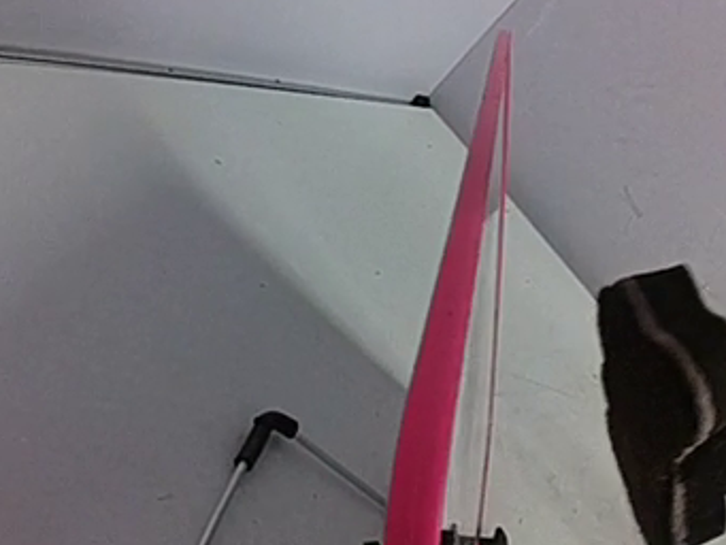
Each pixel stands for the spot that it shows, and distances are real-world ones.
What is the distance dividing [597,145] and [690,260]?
19.1cm

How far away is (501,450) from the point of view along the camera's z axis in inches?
21.03

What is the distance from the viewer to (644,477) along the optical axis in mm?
149

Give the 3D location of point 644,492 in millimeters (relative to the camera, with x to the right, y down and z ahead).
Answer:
(62, 51, 151)

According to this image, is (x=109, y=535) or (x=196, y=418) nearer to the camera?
(x=109, y=535)

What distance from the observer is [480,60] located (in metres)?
0.97

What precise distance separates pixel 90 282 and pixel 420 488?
1.148 feet

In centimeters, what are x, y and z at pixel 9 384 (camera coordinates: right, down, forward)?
(-16.8, 5.6, 31.7)

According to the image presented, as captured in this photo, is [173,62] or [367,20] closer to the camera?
[173,62]

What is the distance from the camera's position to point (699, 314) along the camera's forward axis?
0.13 m

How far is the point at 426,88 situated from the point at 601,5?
0.27 meters

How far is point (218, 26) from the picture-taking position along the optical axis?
0.64m

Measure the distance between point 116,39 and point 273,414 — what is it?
354 mm

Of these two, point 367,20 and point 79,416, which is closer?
point 79,416

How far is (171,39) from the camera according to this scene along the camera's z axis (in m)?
0.61

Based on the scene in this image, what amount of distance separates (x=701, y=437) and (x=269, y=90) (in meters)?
0.66

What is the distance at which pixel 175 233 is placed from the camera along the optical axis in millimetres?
469

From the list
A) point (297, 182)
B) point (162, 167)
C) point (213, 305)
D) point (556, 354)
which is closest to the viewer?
point (213, 305)

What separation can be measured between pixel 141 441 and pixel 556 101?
74.1 cm

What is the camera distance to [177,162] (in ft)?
1.72

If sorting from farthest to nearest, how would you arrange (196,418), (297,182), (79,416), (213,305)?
(297,182), (213,305), (196,418), (79,416)

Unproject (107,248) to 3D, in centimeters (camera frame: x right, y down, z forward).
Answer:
(-15.4, -1.3, 42.1)

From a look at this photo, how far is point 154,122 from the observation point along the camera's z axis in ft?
1.76
